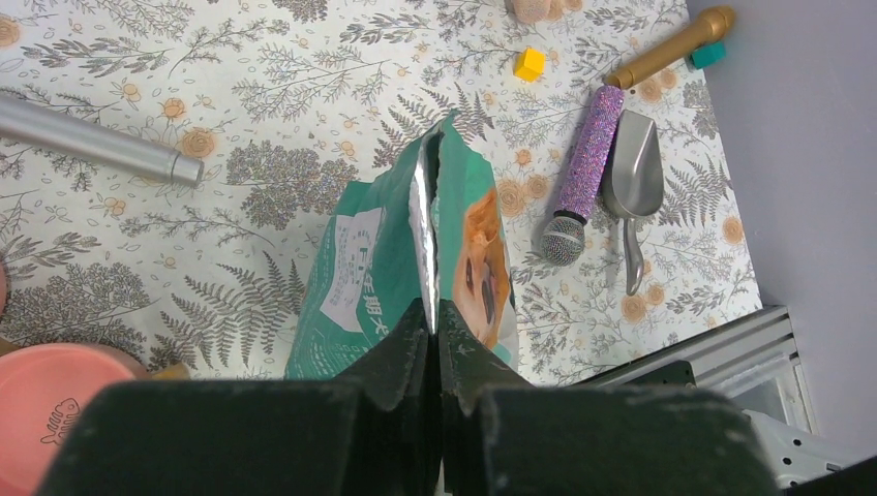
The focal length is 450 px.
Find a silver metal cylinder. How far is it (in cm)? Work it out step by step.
Location: (50, 129)
Edge pixels: (93, 160), (103, 127)
Apparent size = √((103 - 93)² + (160 - 127)²) = 34 px
True size ≈ 3.0 cm
Distance from the camera = focal length × true size / apparent size = 450 × 3.0 / 34 = 39.7 cm
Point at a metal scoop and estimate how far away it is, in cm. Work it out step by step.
Location: (634, 173)
Edge pixels: (632, 112), (632, 295)
Apparent size = 295 - 112 = 183 px
True size ≈ 23.4 cm
Distance from the camera = focal length × true size / apparent size = 450 × 23.4 / 183 = 57.5 cm
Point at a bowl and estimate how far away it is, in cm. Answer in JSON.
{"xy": [56, 374], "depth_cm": 35.1}
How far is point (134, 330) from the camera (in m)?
0.394
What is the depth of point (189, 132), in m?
0.423
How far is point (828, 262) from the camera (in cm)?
60.3
